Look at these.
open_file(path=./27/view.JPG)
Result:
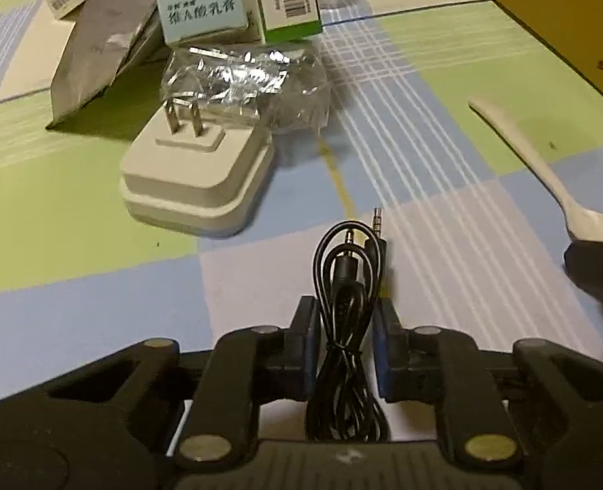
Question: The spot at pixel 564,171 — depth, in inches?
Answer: 8.7

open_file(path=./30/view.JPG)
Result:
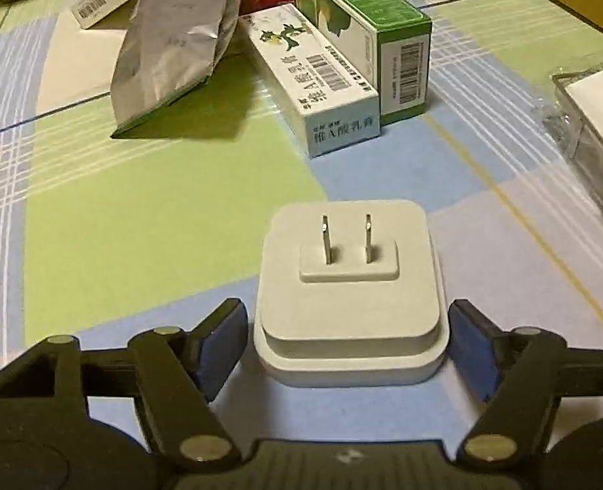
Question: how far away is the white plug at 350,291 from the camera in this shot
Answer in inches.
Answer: 5.6

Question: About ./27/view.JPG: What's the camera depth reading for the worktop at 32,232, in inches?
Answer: 8.8

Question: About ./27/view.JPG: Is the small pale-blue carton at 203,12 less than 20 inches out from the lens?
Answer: yes

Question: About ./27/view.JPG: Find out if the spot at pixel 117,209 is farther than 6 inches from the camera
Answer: yes

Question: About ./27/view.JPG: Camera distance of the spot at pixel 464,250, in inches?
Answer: 7.9

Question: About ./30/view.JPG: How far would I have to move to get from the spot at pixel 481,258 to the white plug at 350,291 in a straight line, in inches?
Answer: 2.8

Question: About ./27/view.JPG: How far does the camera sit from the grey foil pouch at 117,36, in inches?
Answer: 9.6

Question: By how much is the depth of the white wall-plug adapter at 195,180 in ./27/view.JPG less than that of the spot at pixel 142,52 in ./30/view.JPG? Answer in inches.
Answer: 1.9

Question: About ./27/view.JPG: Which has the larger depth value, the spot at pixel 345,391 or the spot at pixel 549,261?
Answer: spot at pixel 549,261

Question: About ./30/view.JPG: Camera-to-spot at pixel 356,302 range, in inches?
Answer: 5.5

